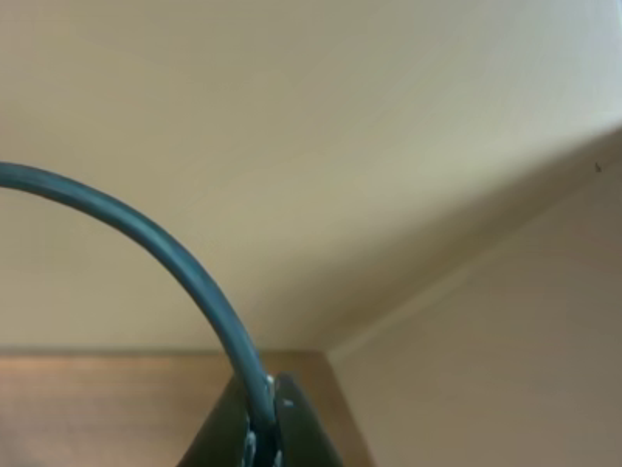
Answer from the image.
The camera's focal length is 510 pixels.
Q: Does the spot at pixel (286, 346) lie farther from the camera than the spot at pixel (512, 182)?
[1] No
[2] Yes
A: 2
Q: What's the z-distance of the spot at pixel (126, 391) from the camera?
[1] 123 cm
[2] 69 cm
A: 2
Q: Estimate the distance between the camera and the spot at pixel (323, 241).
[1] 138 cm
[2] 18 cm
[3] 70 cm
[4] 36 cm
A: 3
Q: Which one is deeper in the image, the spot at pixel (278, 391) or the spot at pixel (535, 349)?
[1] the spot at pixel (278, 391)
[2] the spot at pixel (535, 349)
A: 2
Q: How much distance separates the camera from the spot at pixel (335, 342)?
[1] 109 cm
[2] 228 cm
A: 1
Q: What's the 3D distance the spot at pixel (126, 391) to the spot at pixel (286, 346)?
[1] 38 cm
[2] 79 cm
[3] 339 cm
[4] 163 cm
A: 1
